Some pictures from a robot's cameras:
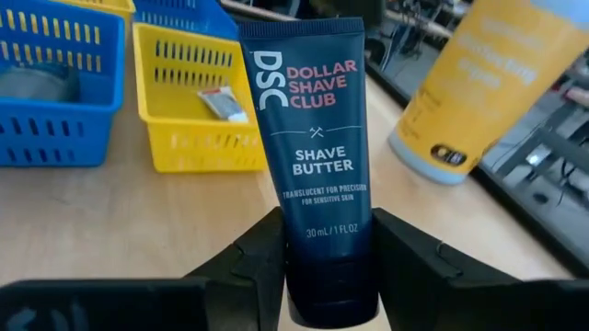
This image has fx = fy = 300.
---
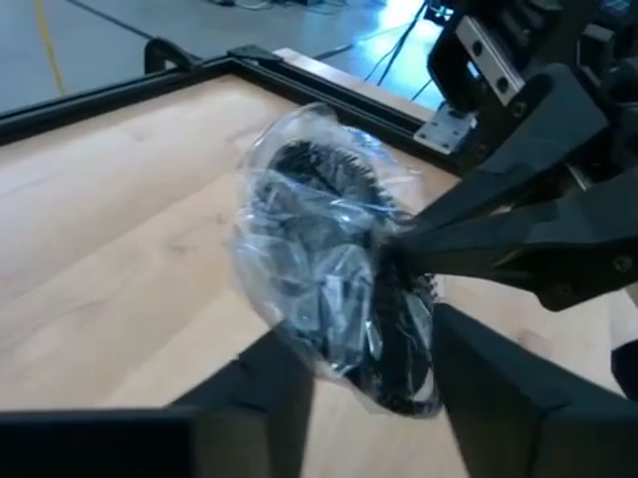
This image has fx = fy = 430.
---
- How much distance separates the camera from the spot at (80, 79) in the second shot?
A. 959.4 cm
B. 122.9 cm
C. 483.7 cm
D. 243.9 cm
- D. 243.9 cm
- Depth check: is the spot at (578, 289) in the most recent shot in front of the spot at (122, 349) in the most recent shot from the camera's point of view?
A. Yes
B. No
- A. Yes
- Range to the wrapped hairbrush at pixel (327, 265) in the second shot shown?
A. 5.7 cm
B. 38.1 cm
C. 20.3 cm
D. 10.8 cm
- D. 10.8 cm
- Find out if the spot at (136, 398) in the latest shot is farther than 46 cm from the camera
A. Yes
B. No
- B. No
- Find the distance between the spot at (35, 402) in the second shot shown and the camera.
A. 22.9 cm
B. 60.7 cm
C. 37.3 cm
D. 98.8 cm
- A. 22.9 cm
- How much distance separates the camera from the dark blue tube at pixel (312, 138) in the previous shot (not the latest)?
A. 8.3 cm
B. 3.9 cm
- A. 8.3 cm
